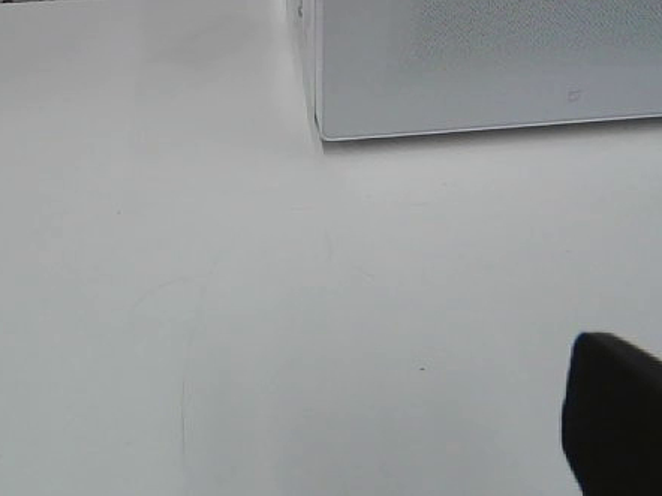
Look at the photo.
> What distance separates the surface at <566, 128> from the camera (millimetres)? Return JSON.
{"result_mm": 544}
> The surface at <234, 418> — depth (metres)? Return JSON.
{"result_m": 0.387}
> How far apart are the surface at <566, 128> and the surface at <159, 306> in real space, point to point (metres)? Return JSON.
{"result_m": 0.314}
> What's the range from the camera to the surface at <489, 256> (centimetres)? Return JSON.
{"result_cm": 46.1}
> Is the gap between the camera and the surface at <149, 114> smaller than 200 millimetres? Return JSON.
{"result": false}
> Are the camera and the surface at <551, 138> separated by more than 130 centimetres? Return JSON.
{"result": false}
